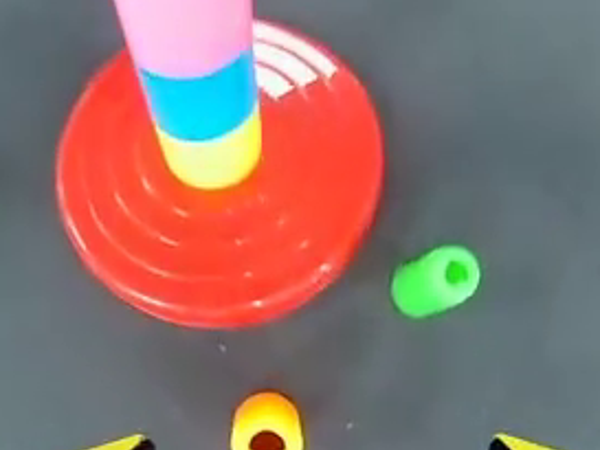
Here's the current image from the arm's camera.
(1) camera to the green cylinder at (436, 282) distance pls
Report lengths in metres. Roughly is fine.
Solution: 0.19
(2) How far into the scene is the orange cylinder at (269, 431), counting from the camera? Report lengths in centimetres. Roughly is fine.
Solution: 18
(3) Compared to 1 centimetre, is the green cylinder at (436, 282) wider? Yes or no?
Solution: Yes
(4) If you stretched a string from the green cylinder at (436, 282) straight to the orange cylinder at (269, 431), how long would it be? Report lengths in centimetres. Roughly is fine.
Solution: 9
